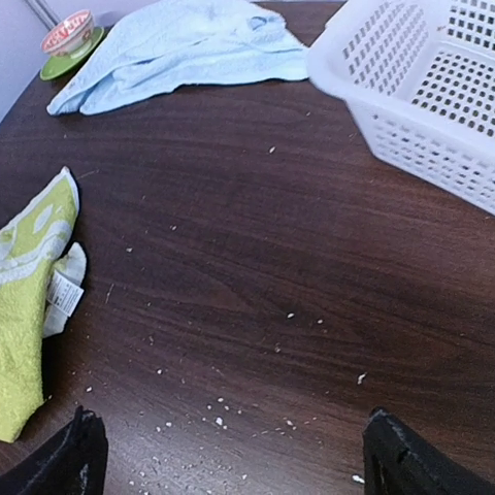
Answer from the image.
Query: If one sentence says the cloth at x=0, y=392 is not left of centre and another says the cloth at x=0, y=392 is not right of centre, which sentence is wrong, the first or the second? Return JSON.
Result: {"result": "the first"}
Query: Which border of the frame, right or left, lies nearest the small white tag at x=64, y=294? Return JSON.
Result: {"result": "left"}
